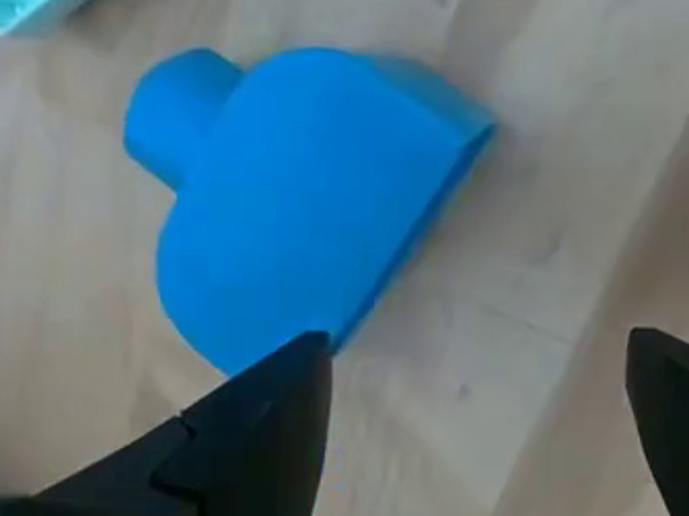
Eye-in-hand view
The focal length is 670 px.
(1) How far back from the lens is the spot near (295, 186), in millimeters? A rough figure will do.
Solution: 123 mm
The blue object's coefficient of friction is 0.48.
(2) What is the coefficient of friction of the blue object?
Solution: It is 0.48.
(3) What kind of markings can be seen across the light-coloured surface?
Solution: It has faint grain streaks and a few small darker spots.
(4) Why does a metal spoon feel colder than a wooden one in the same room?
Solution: Metal conducts heat away from your hand faster than wood does.
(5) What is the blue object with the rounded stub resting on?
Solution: The blue object is resting on a pale, flat surface.
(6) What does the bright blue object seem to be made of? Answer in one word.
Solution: Plastic
(7) How far is the spot near (295, 186) from the point at (556, 179), in millimeters? A rough figure will do.
Solution: 56 mm
